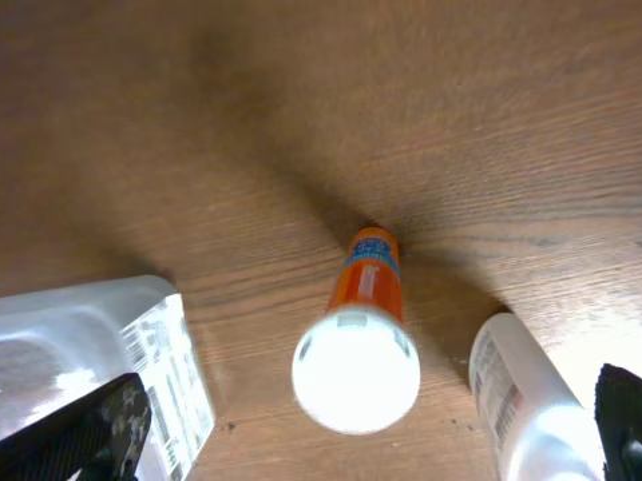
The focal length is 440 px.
Query: After rotating the image 180 degrees, would the orange Redoxon tube seen at (368, 281) be shown lower than the white bottle seen at (538, 422)?
Result: yes
Query: Sweeping the orange Redoxon tube seen at (368, 281) away from the white bottle seen at (538, 422) means moving it which way in the image, right or left?
Result: left
Query: To nudge the white bottle seen at (538, 422) with the gripper, which way should the gripper head, left or right, from the camera's view?
Result: right
